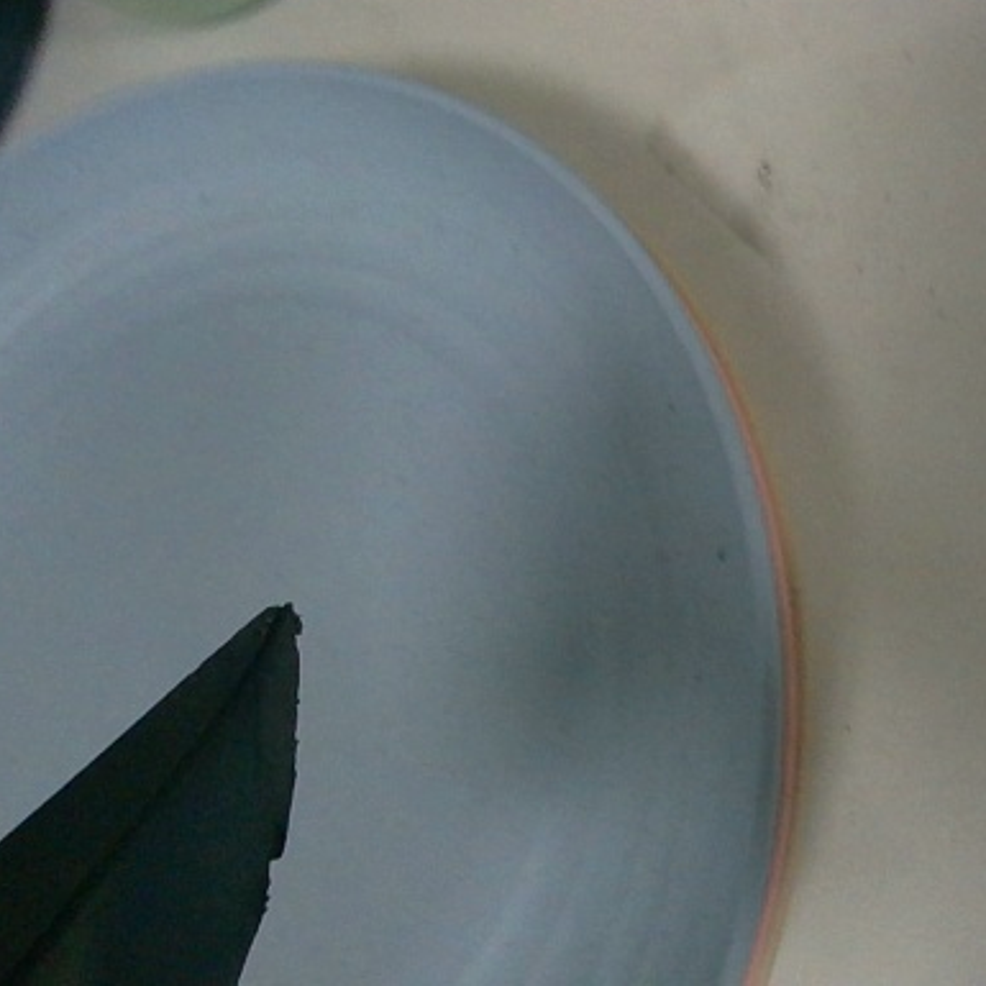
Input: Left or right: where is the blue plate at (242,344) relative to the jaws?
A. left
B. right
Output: A. left
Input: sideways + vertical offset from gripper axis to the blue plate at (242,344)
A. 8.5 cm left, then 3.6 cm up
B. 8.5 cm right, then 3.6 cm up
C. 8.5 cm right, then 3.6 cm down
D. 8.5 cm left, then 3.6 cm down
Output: D. 8.5 cm left, then 3.6 cm down
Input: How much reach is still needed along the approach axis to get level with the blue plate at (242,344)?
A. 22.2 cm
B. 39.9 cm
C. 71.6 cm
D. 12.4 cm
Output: D. 12.4 cm
